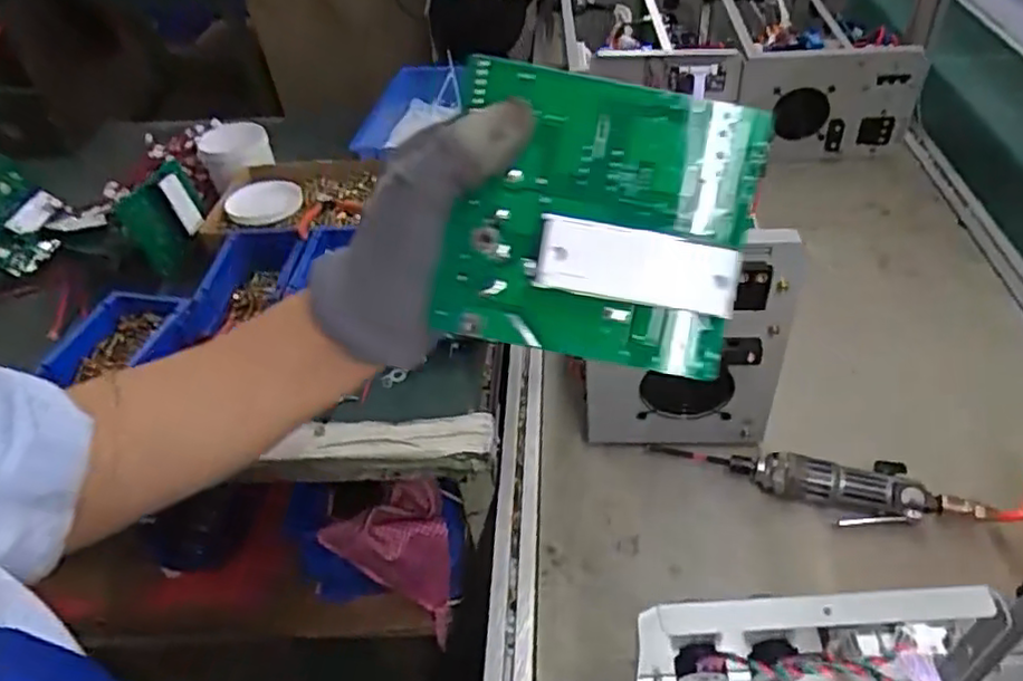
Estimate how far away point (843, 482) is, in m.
0.660
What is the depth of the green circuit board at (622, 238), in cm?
30.1
